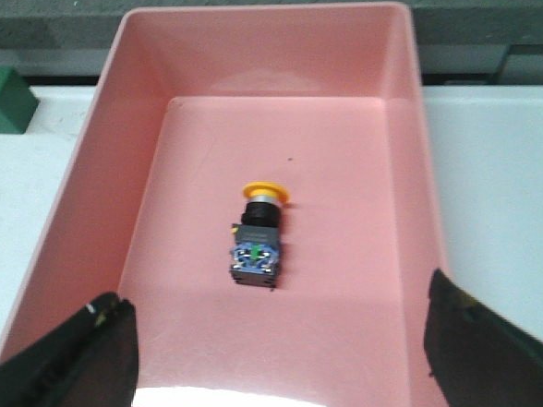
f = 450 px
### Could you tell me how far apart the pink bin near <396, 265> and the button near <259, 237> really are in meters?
~0.109 m

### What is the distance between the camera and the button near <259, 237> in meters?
~0.339 m

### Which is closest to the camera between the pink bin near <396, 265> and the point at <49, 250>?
The point at <49, 250>

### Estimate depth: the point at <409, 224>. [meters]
~0.325 m

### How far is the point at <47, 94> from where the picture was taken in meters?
~0.486 m

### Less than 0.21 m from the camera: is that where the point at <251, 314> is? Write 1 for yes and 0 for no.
0

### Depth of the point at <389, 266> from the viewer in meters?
~0.354 m

